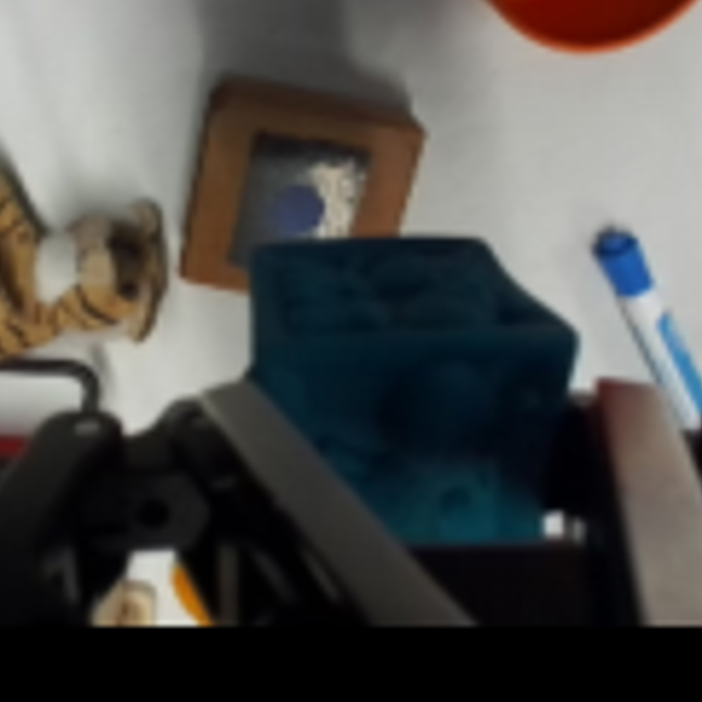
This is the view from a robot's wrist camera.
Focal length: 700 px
**how far between the point at (84, 455) and the point at (31, 269)
[centimeters] Roughly is fine.**
22 centimetres

**i need the depth for the point at (176, 374)
[centimeters] Roughly is fine.**
37 centimetres

**Say the depth of the point at (345, 321). [centimeters] Roughly is fine.**
13 centimetres

**Judge whether the point at (95, 107) lies more than 40 centimetres away from the camera.**
no

